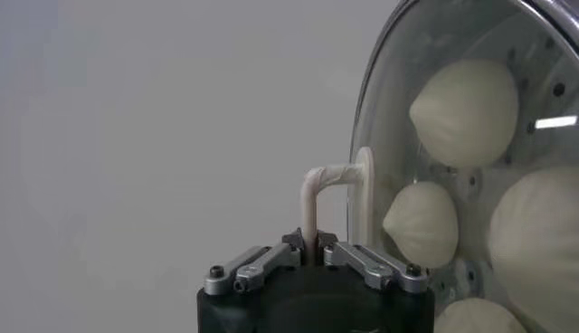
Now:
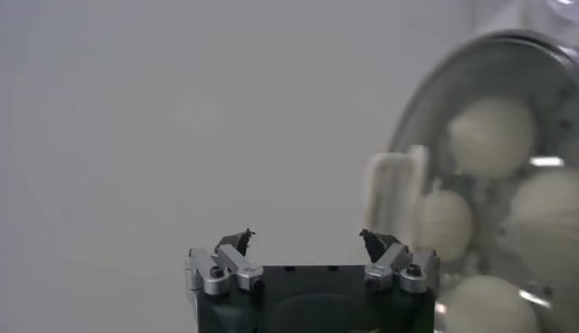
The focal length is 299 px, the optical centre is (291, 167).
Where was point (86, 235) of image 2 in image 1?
[44, 278]
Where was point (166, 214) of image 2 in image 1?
[127, 241]
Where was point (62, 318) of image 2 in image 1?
out of view
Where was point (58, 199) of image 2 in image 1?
[4, 244]
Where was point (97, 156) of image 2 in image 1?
[39, 189]
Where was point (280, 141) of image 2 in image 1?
[241, 137]
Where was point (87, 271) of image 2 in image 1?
[53, 316]
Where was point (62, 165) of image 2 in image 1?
[2, 205]
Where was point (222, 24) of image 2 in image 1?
[152, 13]
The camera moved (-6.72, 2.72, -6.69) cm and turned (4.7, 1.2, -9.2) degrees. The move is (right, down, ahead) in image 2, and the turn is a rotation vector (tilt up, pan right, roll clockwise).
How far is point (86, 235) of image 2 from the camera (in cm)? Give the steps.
In image 1: (44, 278)
Lens distortion: small
Corrected for the turn = (44, 278) rotated by (-4.7, -1.2, 9.2) degrees = (8, 265)
Shift in x = 8 − 86 = -78 px
Pixels from centre = 8 − 291 = -283 px
Depth = (focal length × move right − pixels from centre × move ahead) / shift = (299 × (-6.72) − (-283) × (-6.69)) / (-78) = (-2009.28 − 1893.27) / (-78) = -3902.55 / (-78) = 50.0 cm
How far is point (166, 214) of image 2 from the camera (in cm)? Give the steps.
In image 1: (127, 241)
Lens distortion: small
Corrected for the turn = (127, 241) rotated by (-4.7, -1.2, 9.2) degrees = (103, 240)
Shift in x = 103 − 166 = -63 px
Pixels from centre = 103 − 291 = -188 px
Depth = (focal length × move right − pixels from centre × move ahead) / shift = (299 × (-6.72) − (-188) × (-6.69)) / (-63) = (-2009.28 − 1257.72) / (-63) = -3267 / (-63) = 51.9 cm
